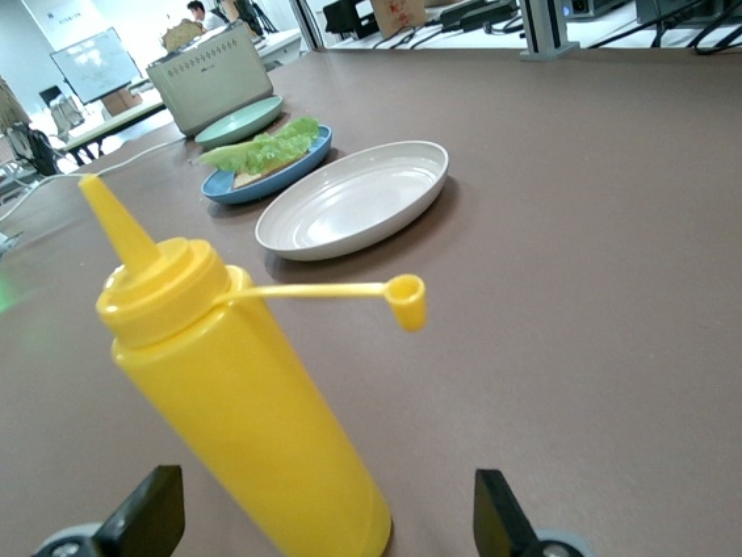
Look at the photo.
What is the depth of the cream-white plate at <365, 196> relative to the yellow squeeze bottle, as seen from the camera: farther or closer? Farther.
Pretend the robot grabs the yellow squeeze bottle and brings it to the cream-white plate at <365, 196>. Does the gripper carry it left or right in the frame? Right.
